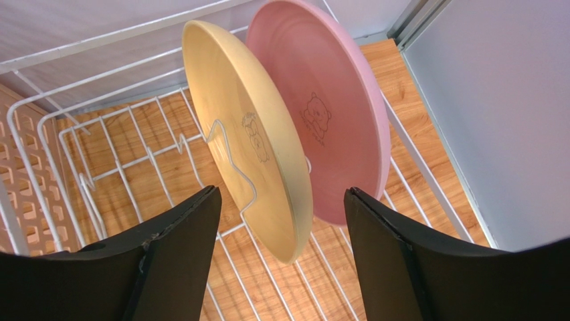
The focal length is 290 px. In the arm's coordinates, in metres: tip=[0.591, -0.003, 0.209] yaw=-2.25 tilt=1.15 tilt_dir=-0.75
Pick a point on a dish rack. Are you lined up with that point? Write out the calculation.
Dish rack: at (260, 289)
Spot straight below the gripper: (255, 216)
Gap right in the picture ≈ 0.007 m
Gap up in the picture ≈ -0.078 m
Picture right, in the arm's axes = (cos(yaw), sin(yaw)) = (cos(-2.25), sin(-2.25)) = (-0.628, -0.778)
Picture up, in the arm's axes = (-sin(yaw), cos(yaw)) = (0.778, -0.628)
Move = gap right × picture right + gap up × picture up = 0.007 × (-0.628, -0.778) + (-0.078) × (0.778, -0.628) = (-0.065, 0.044) m
New position = tip + move = (0.591, -0.003) + (-0.065, 0.044) = (0.526, 0.041) m
Distance to move = √((-0.065)² + 0.044²) = 0.078 m
Lined up (within 0.02 m)? 0.078 ≥ 0.02, so no
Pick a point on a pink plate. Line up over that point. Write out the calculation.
Pink plate: at (308, 51)
Spot straight below the gripper: (255, 216)
Gap right in the picture ≈ 0.028 m
Gap up in the picture ≈ 0.115 m
Picture right, in the arm's axes = (cos(yaw), sin(yaw)) = (cos(-2.25), sin(-2.25)) = (-0.628, -0.778)
Picture up, in the arm's axes = (-sin(yaw), cos(yaw)) = (0.778, -0.628)
Move = gap right × picture right + gap up × picture up = 0.028 × (-0.628, -0.778) + 0.115 × (0.778, -0.628) = (0.072, -0.094) m
New position = tip + move = (0.591, -0.003) + (0.072, -0.094) = (0.663, -0.097) m
Distance to move = √(0.072² + (-0.094)²) = 0.118 m
Lined up already (within 0.02 m)? 0.118 ≥ 0.02, so no
